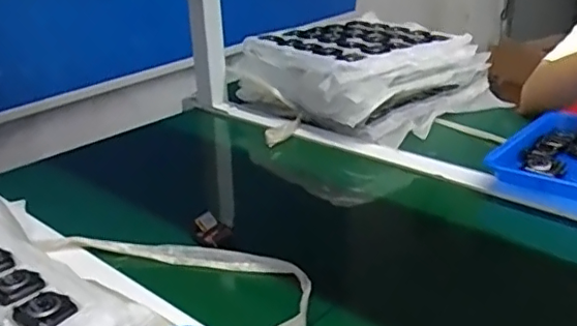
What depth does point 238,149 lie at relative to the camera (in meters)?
1.08

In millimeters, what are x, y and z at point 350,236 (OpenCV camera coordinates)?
(124, 148, 1203)

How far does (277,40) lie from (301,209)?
346mm

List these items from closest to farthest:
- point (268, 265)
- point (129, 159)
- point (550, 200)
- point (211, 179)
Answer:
point (268, 265) < point (550, 200) < point (129, 159) < point (211, 179)

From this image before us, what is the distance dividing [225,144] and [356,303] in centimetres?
40.8

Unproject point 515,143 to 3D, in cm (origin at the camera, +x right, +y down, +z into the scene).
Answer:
(29.4, -2.5, 77.4)

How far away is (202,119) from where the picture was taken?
104.2 cm

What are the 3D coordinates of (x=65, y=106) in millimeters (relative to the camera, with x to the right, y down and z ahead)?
(-584, -149, 1559)

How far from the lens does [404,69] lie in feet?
2.96

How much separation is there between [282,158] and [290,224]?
310 millimetres

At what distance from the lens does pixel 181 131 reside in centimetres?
102.6

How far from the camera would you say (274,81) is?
96.1cm

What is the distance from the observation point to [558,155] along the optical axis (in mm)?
777

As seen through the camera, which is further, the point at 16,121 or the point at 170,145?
the point at 16,121

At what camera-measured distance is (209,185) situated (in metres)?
1.09

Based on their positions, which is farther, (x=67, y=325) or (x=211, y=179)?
(x=211, y=179)

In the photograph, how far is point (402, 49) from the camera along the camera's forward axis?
2.979ft

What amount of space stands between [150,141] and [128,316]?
578 millimetres

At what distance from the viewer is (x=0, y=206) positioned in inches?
26.77

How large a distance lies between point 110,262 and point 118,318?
0.21 m

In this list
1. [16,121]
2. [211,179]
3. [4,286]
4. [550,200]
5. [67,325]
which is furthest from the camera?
[16,121]

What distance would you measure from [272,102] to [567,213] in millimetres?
478

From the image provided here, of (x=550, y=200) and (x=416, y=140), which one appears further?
(x=416, y=140)
